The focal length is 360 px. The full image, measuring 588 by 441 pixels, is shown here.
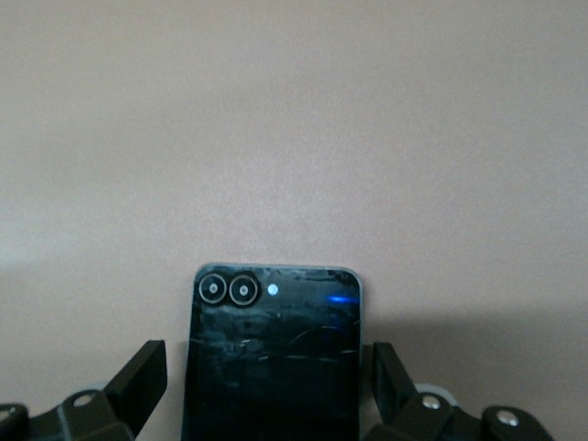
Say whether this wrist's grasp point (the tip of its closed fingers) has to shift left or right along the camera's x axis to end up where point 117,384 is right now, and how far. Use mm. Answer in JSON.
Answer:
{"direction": "left", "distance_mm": 48}

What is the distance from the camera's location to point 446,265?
152 mm

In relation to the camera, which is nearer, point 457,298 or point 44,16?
point 457,298

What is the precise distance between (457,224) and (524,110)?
0.060 metres

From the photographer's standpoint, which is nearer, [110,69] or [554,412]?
[554,412]

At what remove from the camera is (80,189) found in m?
0.185

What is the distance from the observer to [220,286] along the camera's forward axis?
0.505 feet

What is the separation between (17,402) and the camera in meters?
0.171

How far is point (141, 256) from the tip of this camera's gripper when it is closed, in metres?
0.079

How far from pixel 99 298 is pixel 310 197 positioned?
11.5cm

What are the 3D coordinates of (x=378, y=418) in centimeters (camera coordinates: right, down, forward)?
(3.4, 8.1, 14.6)

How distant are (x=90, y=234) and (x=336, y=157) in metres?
0.130

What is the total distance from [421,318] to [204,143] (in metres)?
0.131

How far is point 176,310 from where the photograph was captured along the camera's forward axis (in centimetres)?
16.7

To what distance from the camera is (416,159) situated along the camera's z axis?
0.531 ft

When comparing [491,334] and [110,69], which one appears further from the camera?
[110,69]

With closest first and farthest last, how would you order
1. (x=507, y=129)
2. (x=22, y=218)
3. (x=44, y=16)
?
(x=507, y=129) → (x=22, y=218) → (x=44, y=16)

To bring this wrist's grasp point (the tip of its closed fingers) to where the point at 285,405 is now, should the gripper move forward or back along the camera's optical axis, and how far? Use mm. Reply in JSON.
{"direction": "back", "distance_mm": 21}

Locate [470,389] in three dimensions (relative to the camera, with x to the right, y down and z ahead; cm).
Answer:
(7.1, 6.8, 14.3)

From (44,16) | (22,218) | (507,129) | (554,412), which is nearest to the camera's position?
(554,412)

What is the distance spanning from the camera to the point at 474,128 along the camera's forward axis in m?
0.160

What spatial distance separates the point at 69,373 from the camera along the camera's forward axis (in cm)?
16.9

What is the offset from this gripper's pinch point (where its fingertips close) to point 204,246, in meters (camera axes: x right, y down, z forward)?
(-0.033, -0.048, 0.006)

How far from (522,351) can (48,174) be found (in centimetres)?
24.3

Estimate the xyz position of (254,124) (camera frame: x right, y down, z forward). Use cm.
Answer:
(-2.1, -4.8, 17.7)

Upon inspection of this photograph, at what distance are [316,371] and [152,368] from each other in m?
0.064

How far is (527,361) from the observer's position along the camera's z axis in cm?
14.1
